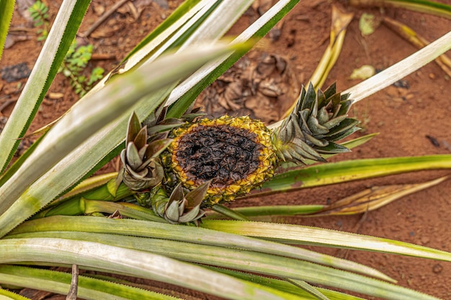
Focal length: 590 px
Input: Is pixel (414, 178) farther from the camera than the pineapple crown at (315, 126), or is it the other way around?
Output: pixel (414, 178)
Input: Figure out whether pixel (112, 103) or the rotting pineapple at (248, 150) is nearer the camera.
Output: pixel (112, 103)
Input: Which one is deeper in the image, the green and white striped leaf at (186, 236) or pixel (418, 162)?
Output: pixel (418, 162)
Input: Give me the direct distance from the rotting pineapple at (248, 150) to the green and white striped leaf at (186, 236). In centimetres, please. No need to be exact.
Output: about 11 cm
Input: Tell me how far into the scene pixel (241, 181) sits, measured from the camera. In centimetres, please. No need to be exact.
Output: about 64 cm
